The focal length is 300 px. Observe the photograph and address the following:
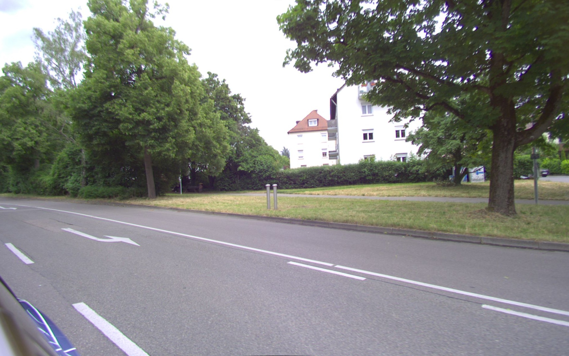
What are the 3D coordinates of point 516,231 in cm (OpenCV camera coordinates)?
(559, 124, 700)

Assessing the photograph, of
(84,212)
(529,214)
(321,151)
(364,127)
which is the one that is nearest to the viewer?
(529,214)

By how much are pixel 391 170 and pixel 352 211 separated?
19.1 meters

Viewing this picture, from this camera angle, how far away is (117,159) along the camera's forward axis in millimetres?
22927

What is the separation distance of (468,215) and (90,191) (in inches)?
1015

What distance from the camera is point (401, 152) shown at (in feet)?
102

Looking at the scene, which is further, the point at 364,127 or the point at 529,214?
the point at 364,127

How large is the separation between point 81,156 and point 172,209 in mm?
15574

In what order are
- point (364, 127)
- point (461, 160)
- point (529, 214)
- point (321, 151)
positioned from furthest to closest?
point (321, 151) > point (364, 127) > point (461, 160) > point (529, 214)

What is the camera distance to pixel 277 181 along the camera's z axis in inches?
1180

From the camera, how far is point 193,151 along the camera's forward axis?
20.0 metres

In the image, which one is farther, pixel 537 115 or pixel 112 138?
pixel 112 138

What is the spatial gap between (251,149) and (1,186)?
1454 inches

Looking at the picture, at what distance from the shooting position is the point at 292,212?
12241 mm

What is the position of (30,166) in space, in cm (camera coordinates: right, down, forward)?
(-2918, -118, 3450)

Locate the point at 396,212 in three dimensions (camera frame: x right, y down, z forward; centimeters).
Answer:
(391, 115, 998)

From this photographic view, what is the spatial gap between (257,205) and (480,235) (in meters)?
10.8

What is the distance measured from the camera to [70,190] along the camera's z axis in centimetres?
2574

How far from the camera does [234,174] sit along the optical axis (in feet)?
107

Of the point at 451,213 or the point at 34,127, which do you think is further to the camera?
the point at 34,127

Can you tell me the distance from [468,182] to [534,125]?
20.7 metres

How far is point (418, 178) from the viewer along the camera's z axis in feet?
92.7

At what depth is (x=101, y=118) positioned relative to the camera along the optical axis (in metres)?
18.2
